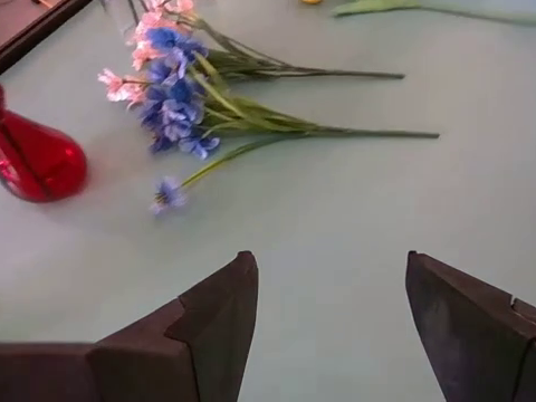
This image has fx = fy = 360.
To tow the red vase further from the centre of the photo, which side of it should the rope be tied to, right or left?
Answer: left
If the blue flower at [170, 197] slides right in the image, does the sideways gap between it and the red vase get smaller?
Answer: no
